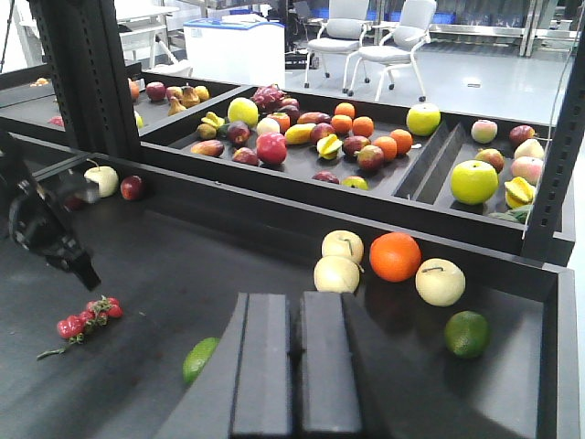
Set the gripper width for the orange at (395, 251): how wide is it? Approx. 9.2 centimeters
